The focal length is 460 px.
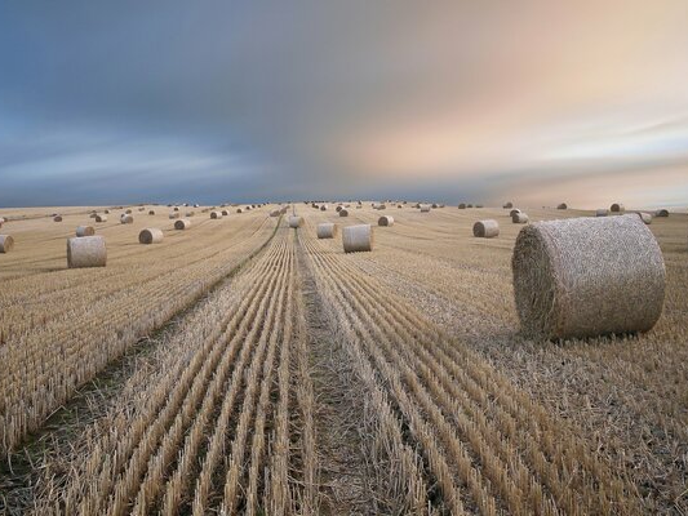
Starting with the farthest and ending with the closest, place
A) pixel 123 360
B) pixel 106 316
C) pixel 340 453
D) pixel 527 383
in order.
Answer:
pixel 106 316 > pixel 123 360 > pixel 527 383 > pixel 340 453

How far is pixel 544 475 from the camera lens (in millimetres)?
3247

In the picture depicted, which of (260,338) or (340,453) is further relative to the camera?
(260,338)

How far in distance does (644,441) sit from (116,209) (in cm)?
8148

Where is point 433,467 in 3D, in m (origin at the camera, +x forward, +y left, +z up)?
(3.45, -0.67, -1.58)

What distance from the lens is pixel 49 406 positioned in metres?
4.89

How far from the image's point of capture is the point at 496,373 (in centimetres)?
521

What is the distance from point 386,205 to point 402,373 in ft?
226

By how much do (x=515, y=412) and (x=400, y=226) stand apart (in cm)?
3735

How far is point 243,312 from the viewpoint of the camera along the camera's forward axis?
932 centimetres

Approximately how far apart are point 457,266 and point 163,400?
11983 mm

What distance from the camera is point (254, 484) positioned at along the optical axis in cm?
327

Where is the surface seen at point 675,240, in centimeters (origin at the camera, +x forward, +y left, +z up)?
(2098, -1532, 80)

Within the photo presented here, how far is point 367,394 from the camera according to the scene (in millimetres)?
4970

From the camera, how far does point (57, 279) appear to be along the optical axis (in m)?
14.5

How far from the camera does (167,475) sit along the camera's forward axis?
3578mm

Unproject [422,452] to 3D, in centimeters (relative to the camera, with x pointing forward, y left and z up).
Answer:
(372, -64, -158)

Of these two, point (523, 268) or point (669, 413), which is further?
point (523, 268)

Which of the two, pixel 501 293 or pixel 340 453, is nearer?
pixel 340 453

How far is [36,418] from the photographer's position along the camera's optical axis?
4.61 m

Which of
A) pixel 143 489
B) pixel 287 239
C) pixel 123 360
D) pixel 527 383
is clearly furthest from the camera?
pixel 287 239

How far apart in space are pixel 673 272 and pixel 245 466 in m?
12.1

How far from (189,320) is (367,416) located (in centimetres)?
557
